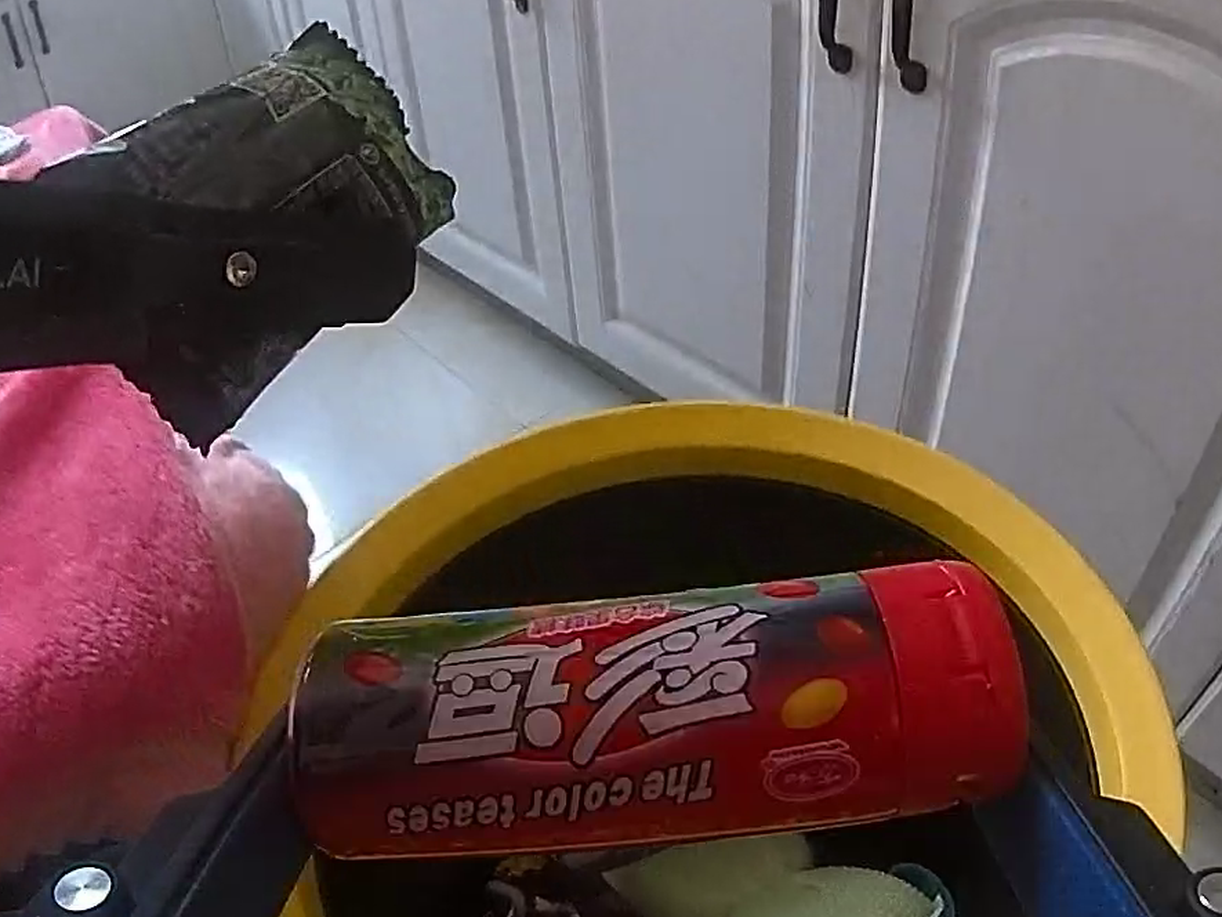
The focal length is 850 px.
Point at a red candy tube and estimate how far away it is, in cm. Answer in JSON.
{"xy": [856, 698], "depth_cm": 9.5}
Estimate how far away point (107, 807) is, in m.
0.191
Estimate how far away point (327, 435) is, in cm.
113.0
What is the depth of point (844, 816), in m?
0.097
